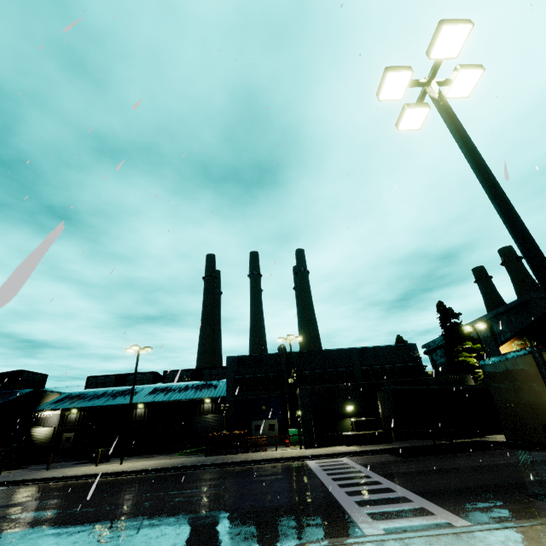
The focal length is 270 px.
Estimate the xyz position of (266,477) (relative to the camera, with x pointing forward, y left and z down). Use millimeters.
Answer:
(15016, 352, 11238)

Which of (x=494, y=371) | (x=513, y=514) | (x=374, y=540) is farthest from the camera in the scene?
(x=494, y=371)

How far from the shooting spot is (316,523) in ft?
26.5

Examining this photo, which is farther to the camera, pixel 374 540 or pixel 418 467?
pixel 418 467

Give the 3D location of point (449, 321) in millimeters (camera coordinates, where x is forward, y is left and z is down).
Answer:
(32875, -21215, 5804)

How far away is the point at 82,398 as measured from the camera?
36.6 meters

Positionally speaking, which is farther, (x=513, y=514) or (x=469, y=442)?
(x=469, y=442)

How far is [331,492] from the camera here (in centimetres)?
1110

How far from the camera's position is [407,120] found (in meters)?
7.70

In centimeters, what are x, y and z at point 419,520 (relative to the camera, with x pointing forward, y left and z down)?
(768, -412, 698)

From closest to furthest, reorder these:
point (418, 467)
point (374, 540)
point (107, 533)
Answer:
point (374, 540)
point (107, 533)
point (418, 467)

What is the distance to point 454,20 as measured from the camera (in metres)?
5.88

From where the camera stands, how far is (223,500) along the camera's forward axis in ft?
36.9

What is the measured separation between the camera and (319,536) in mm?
7219

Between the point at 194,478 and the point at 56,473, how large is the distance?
13.5 meters

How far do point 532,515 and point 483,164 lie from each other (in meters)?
9.44

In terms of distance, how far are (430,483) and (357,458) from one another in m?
8.44

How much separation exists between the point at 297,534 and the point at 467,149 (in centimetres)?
1040

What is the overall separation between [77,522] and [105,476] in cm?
1157

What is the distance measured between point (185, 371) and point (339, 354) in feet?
81.9

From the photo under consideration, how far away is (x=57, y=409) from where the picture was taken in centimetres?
3334

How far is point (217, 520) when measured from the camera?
29.4ft
